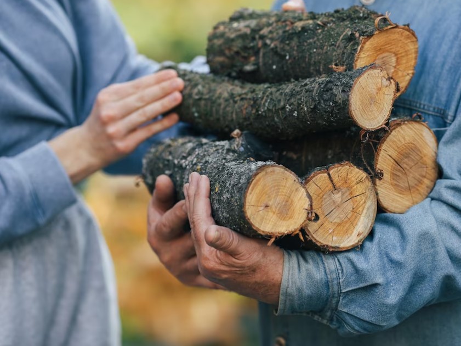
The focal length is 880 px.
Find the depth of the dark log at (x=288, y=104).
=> The dark log at (x=288, y=104) lies at roughly 42.2 inches from the camera.
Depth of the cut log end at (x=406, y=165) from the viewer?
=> The camera is separated from the cut log end at (x=406, y=165) by 42.1 inches.
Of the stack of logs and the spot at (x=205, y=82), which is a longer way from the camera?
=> When the stack of logs and the spot at (x=205, y=82) are compared by camera distance, the farther is the spot at (x=205, y=82).
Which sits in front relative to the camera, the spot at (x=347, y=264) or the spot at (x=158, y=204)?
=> For the spot at (x=347, y=264) versus the spot at (x=158, y=204), closer to the camera is the spot at (x=347, y=264).
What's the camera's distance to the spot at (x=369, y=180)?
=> From the viewpoint of this photo, the spot at (x=369, y=180) is 40.4 inches away.
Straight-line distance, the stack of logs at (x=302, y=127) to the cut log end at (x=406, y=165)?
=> Measured point to point, the stack of logs at (x=302, y=127) and the cut log end at (x=406, y=165) are 5.3 inches apart.
